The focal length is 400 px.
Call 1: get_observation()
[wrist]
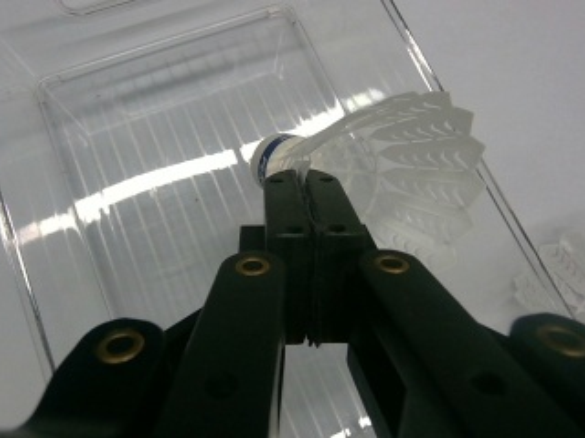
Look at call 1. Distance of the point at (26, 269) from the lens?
7.2 in.
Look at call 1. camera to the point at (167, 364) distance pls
2.4 in.
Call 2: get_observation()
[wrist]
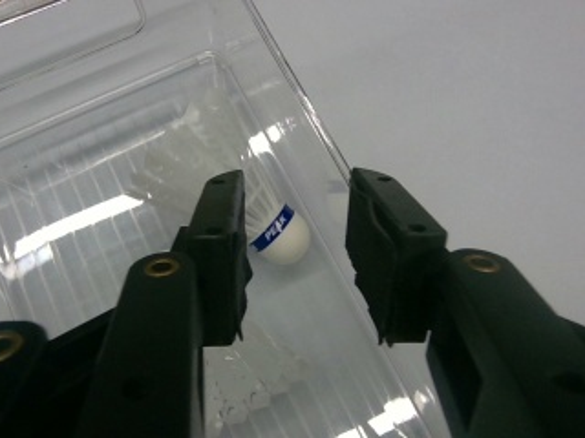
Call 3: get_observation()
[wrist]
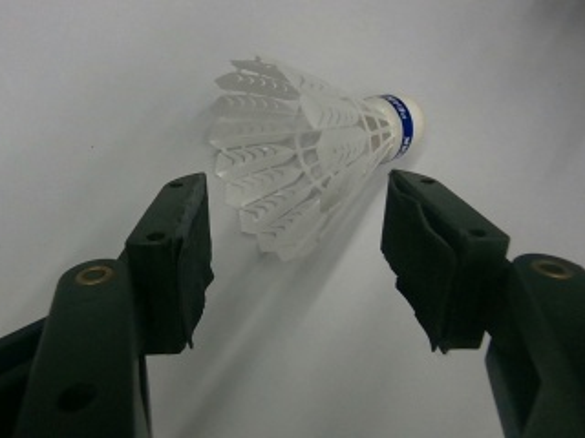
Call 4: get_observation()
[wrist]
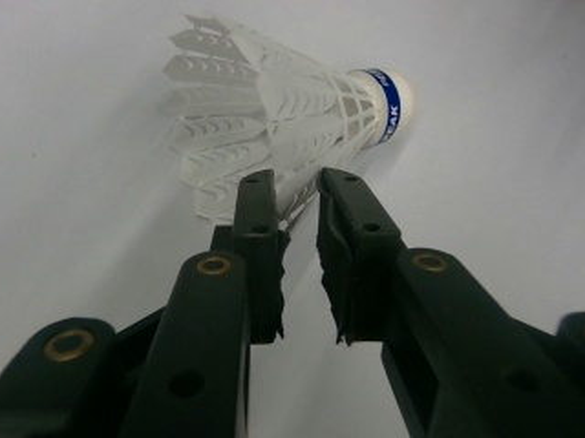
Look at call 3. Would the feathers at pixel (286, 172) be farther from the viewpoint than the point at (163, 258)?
Yes.
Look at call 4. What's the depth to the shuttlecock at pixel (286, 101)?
3.7 in.
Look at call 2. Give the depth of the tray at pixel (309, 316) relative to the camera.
7.7 in.
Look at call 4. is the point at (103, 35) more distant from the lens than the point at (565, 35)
No.
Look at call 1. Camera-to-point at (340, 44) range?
9.3 in.
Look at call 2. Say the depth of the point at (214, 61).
8.9 in.
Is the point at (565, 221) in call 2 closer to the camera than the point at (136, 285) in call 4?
No.
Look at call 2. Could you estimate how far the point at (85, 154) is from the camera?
8.1 in.
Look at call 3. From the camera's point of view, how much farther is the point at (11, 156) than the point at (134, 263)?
2.5 in.
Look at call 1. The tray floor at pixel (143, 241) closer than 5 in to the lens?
No.
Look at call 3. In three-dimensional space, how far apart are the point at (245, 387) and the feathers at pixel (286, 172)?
3.3 in.
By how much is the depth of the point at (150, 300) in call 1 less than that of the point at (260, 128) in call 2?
1.2 in.
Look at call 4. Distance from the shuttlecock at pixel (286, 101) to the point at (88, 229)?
3.0 in.
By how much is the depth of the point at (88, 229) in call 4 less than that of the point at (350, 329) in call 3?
1.3 in.
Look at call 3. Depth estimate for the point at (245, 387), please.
5.6 in.
